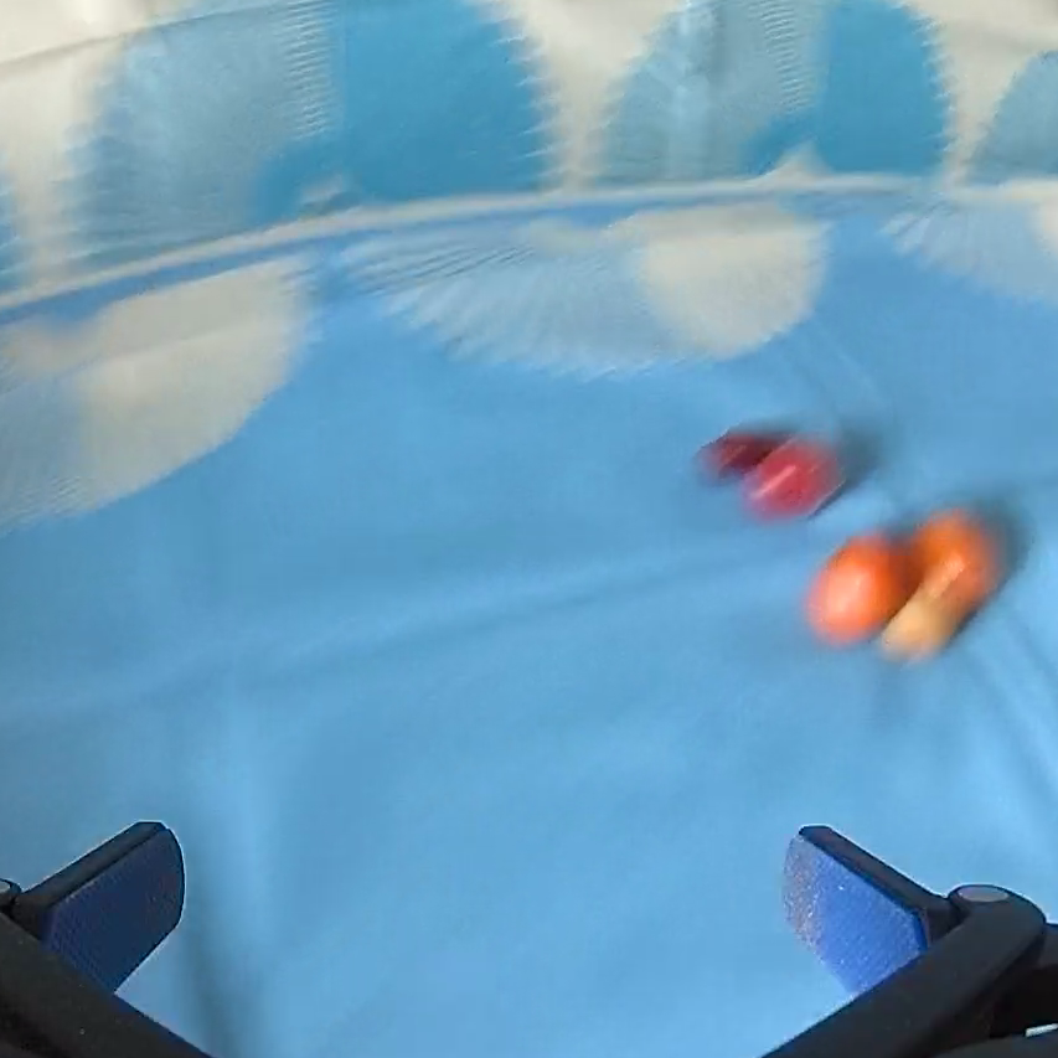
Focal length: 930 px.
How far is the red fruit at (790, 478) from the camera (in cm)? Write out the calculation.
Actual span ≈ 3.1 cm
Edges: (769, 452), (815, 510)
Span in the image = √((815 - 769)² + (510 - 452)²) = 74 px
Distance = focal length · actual span / span in the image = 930 · 3.1 / 74 = 39.0 cm
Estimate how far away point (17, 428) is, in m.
0.419
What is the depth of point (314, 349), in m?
0.441
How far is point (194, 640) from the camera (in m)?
0.347
